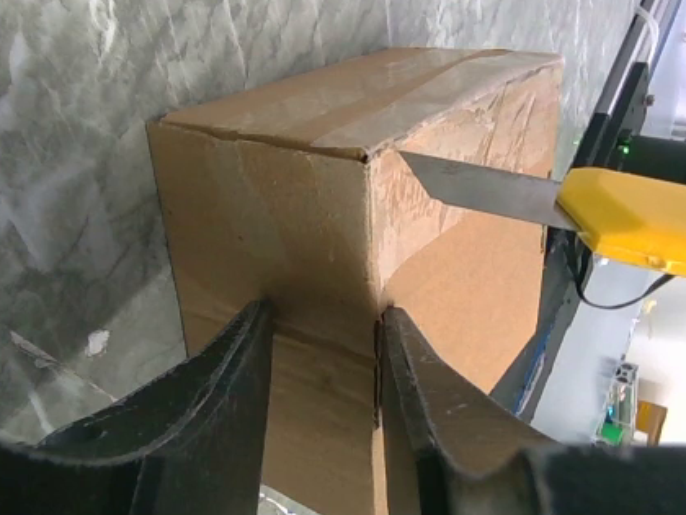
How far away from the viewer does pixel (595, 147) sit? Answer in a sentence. The distance from the camera to pixel (595, 147) comes out to 48.1 centimeters.
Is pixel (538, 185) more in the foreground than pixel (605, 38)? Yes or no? Yes
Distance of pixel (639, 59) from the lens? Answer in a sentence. From the viewpoint of this photo, pixel (639, 59) is 55.0 centimeters away.
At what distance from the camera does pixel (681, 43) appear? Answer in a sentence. Measured from the camera, pixel (681, 43) is 70.9 centimeters away.
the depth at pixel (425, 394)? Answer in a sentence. Looking through the camera, pixel (425, 394) is about 9.2 centimeters away.
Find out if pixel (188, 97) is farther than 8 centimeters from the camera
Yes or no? Yes
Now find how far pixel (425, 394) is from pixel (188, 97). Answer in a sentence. distance from pixel (188, 97) to pixel (425, 394) is roughly 10.0 centimeters
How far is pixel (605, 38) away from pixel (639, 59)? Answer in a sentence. The estimated distance from pixel (639, 59) to pixel (605, 38) is 11.5 centimeters.
